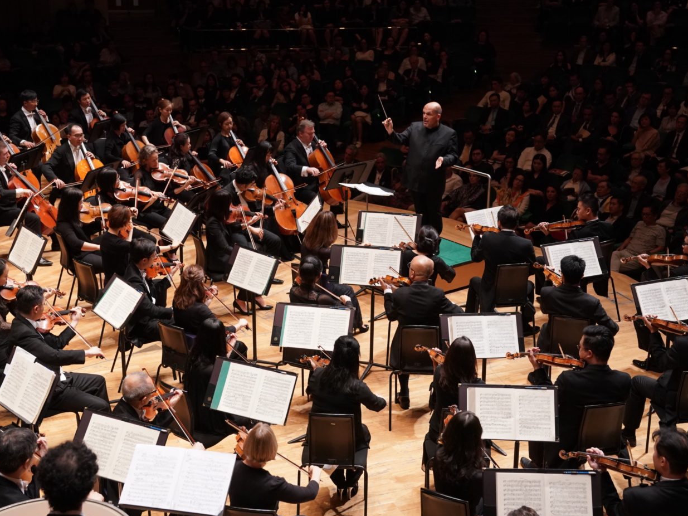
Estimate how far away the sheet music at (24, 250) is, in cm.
650.0
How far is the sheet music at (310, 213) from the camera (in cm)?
765.6
